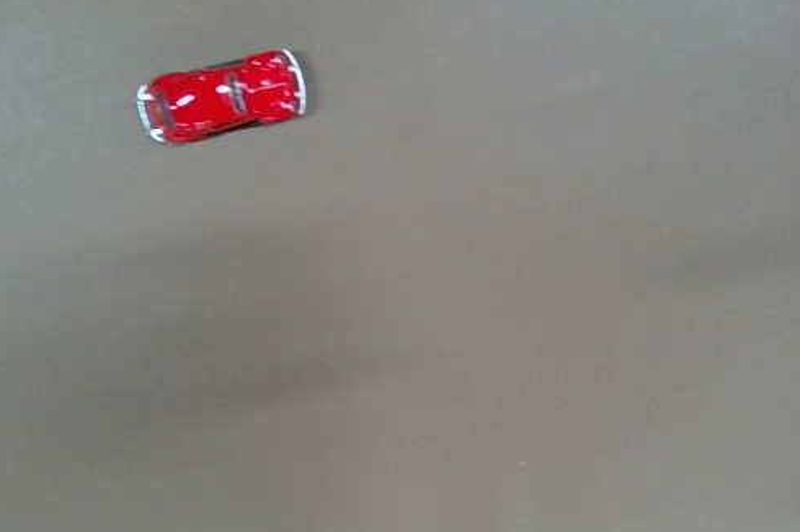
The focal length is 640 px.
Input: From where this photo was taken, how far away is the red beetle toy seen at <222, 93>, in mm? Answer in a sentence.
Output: In this image, the depth of the red beetle toy seen at <222, 93> is roughly 432 millimeters.
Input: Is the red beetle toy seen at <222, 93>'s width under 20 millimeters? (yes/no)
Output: No
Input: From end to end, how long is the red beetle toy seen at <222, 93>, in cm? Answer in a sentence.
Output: Taking its longest dimension, the red beetle toy seen at <222, 93> measures about 11.9 centimeters.
